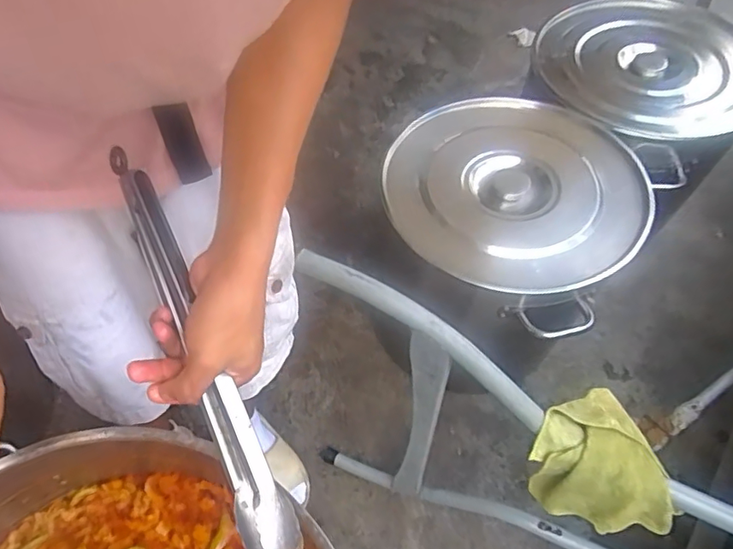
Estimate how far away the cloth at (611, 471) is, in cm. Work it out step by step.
Edge pixels: (528, 480), (669, 480)
Physical size ~ 18.2 cm
Size in pixels = 669 - 528 = 141 px
Focal length ~ 540 px
Depth = focal length * physical size / size in pixels = 540 * 18.2 / 141 = 69.7 cm
